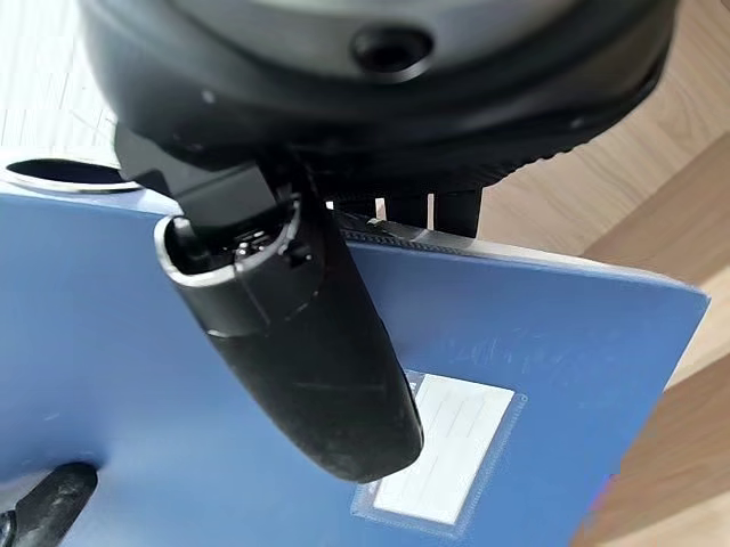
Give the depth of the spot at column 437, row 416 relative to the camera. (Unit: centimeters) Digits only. 13.2
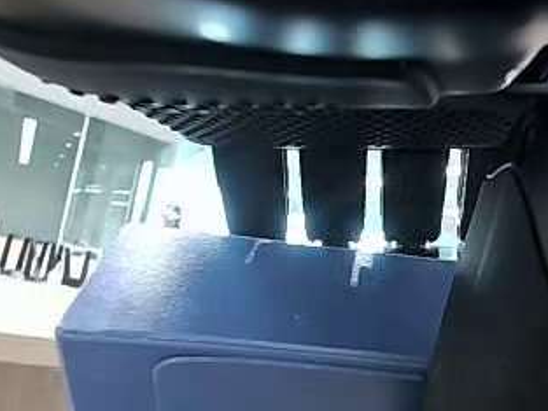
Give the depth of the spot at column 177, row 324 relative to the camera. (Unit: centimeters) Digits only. 8.9
